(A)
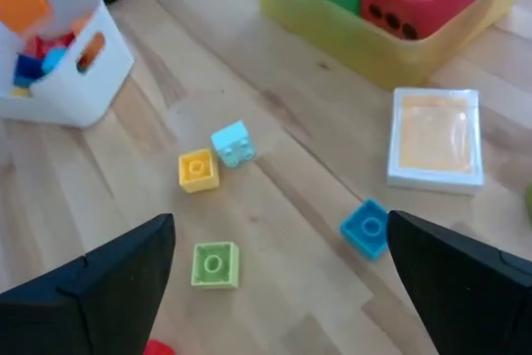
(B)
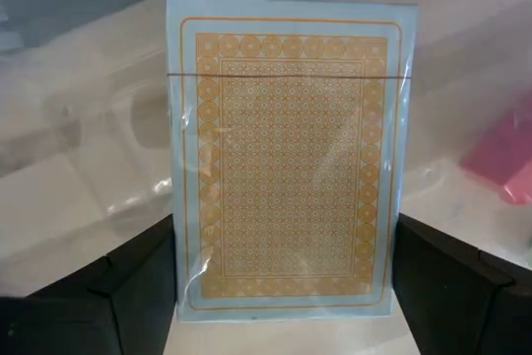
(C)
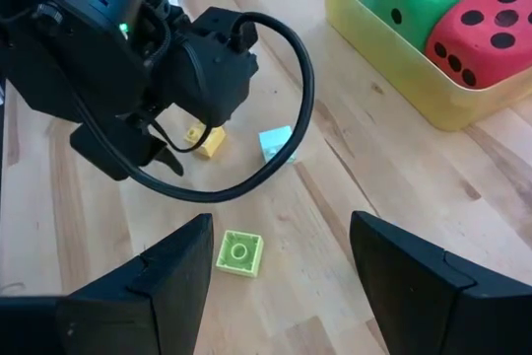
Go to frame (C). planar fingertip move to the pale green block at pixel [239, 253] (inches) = left 1.0, then down 4.0
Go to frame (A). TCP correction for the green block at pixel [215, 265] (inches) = left 1.8, then down 3.9
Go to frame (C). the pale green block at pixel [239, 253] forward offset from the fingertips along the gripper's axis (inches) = 5.4
